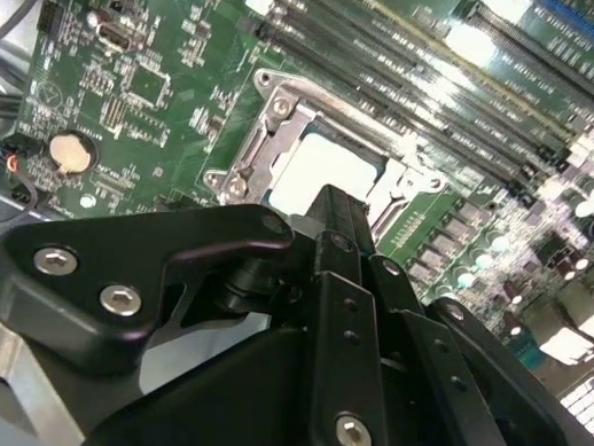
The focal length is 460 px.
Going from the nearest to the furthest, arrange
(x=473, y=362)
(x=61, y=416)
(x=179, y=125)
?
(x=61, y=416)
(x=473, y=362)
(x=179, y=125)

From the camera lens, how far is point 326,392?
69 millimetres

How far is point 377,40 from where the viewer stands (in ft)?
0.63

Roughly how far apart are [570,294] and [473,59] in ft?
0.45

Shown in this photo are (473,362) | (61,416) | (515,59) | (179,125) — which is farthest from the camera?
(179,125)

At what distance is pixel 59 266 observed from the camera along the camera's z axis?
0.07 m

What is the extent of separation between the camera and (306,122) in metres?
0.21

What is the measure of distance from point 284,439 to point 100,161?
0.20 m

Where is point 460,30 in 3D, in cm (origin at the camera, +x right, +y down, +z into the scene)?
(6.8, -8.1, 19.0)

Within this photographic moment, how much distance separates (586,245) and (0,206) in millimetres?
305

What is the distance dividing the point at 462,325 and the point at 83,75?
7.75 inches

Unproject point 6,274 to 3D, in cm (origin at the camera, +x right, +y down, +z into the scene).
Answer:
(-4.4, 0.8, 6.8)

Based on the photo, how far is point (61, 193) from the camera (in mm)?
244

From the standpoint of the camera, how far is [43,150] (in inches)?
9.18

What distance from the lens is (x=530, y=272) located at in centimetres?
24.2

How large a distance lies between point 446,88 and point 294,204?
0.289 feet

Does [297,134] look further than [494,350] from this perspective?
Yes

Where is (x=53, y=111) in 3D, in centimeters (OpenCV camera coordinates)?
(-11.8, -5.4, 22.3)

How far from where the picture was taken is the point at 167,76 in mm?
210

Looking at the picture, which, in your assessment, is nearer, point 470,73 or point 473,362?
point 473,362

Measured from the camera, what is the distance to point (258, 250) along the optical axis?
106 millimetres

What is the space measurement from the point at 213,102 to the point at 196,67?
1.7 centimetres

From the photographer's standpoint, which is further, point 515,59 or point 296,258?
point 515,59
